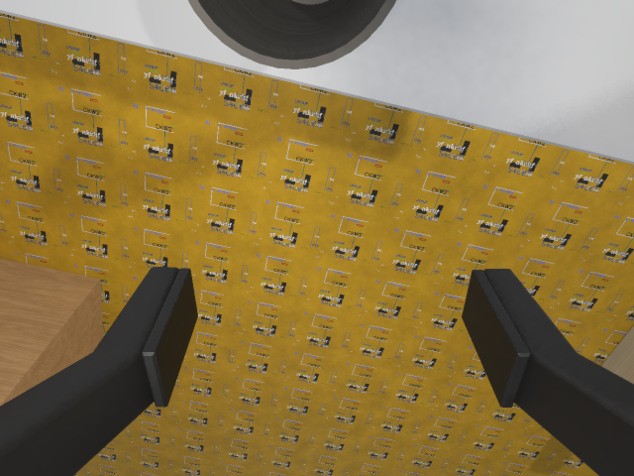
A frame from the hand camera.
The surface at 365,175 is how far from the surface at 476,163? 25.7 centimetres
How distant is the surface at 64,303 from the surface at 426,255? 95.3 centimetres
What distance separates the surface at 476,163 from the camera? 102.6 centimetres
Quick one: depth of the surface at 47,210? 116.6 centimetres
